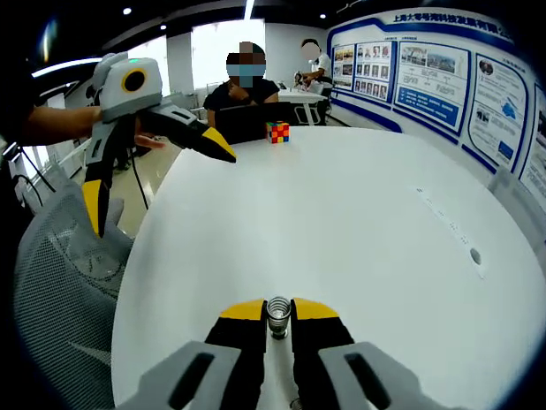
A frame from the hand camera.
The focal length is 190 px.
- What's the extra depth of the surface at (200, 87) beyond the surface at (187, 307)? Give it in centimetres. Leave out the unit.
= 336.9
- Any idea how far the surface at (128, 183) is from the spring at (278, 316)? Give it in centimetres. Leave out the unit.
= 285.7
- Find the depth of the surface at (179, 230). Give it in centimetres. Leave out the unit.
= 26.6
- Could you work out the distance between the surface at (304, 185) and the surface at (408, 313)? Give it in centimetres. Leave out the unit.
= 28.0
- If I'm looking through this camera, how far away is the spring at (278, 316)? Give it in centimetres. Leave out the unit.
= 10.3
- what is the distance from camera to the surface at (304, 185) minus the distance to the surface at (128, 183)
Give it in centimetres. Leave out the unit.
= -170.1
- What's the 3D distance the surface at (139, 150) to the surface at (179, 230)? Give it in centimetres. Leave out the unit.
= 373.4
